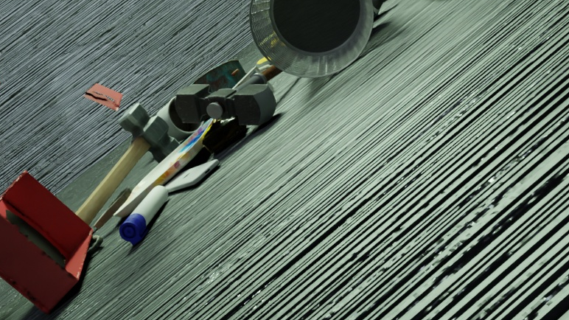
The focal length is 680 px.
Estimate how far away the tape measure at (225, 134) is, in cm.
96.9
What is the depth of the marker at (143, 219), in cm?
82.8
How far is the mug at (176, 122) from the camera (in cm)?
140.0
